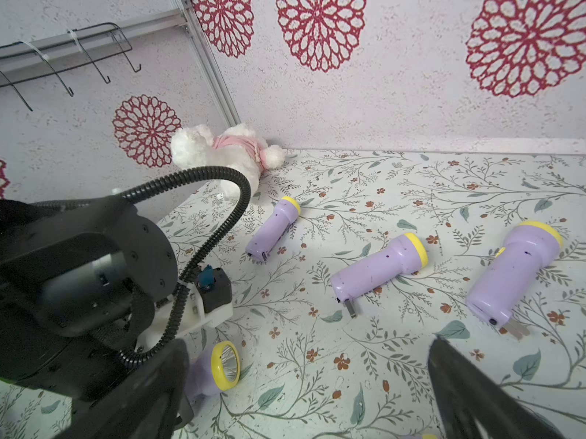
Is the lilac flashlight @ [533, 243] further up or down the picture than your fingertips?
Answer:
up
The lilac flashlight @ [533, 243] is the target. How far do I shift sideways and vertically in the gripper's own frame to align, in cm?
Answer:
23.9 to the right and 5.5 down
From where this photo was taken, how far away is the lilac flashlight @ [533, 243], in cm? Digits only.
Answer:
26.4
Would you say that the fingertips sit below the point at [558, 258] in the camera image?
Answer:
yes
